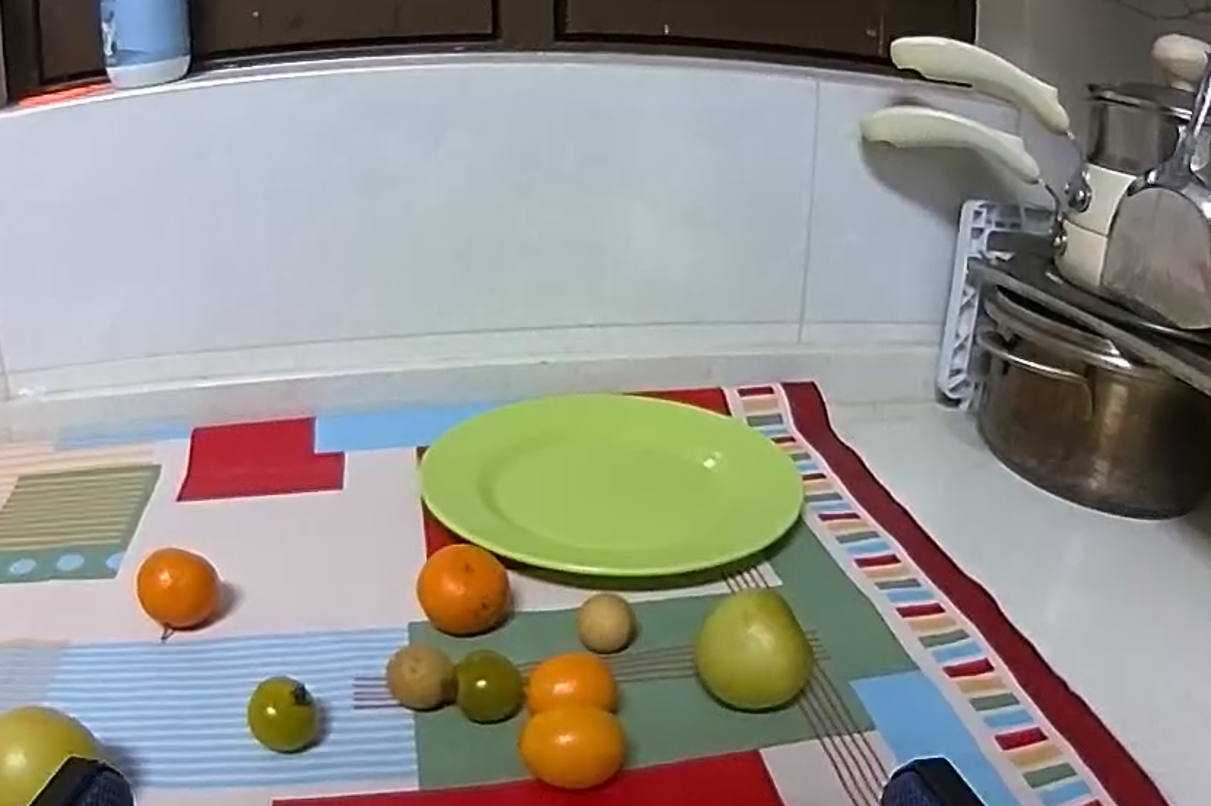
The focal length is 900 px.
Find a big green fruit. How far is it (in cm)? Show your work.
Pixel: (750, 640)
Edges: (723, 599), (777, 708)
Apparent span = √((777 − 723)² + (708 − 599)²) = 122 px
Physical span ≈ 4.9 cm
Depth = focal length × physical span / apparent span = 900 × 4.9 / 122 = 36.1 cm
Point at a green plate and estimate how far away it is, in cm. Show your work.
Pixel: (579, 482)
Edges: (421, 486), (799, 486)
Apparent span = 799 − 421 = 378 px
Physical span ≈ 21.6 cm
Depth = focal length × physical span / apparent span = 900 × 21.6 / 378 = 51.4 cm
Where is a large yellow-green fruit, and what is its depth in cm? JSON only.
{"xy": [19, 752], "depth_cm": 27.3}
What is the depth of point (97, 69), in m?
0.55
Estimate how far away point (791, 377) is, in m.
0.64
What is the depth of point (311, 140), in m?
0.54
